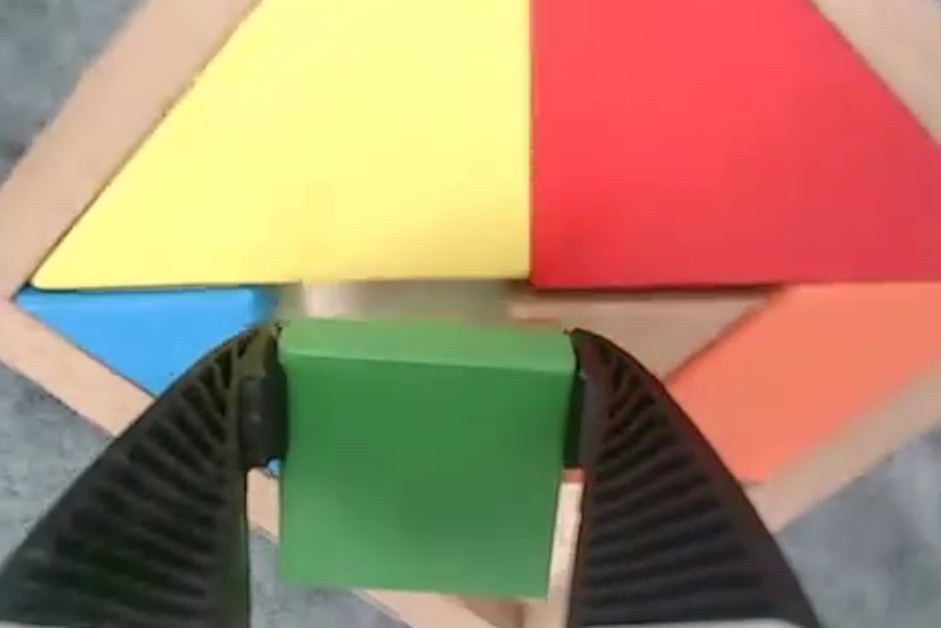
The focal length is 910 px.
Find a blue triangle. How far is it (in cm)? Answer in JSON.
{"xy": [146, 334], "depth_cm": 13.0}
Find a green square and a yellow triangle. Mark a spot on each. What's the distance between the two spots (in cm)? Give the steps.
Green square: pixel (421, 477), depth ≈ 11.7 cm
Yellow triangle: pixel (348, 142), depth ≈ 11.7 cm
Difference in the image plane ≈ 4.4 cm
Depth difference = 11.7 − 11.7 = 0.0 cm
Straight-line distance = √(difference in the image plane² + depth difference²) = √(4.4² + 0.0²) = 4.4 cm
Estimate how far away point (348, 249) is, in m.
0.124
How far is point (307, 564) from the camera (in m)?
0.122
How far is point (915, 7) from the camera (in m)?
0.108
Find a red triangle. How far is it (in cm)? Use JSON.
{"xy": [721, 144], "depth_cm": 11.5}
